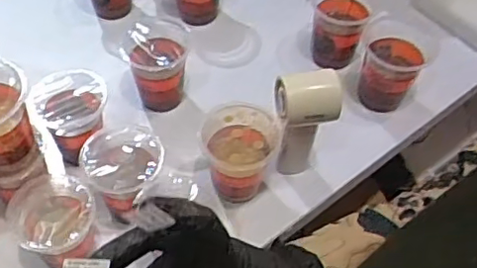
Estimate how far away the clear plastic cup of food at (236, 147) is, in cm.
70.3
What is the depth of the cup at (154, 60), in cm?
76.9
